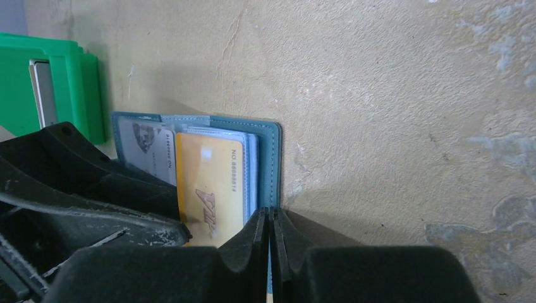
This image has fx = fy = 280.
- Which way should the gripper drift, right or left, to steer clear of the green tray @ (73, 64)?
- right
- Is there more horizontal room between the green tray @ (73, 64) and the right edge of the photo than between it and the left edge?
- yes
